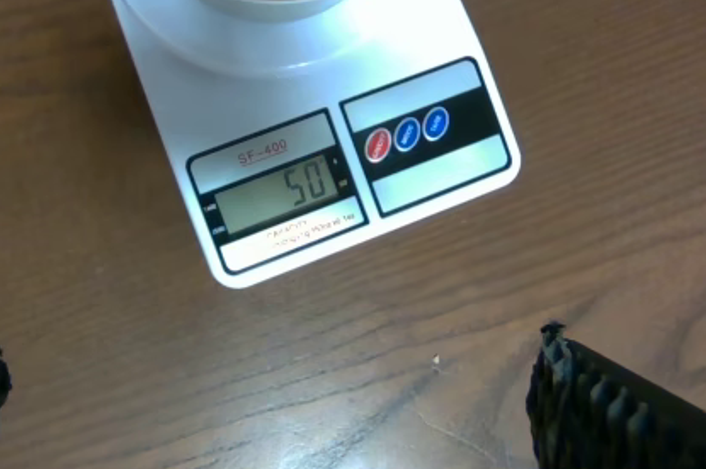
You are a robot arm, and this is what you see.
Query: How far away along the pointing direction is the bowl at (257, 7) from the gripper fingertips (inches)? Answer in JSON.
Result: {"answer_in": 5.3}
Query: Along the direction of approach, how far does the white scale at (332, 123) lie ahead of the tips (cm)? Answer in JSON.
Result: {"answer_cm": 16.7}
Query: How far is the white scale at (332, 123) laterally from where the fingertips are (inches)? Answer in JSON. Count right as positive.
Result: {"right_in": 1.1}
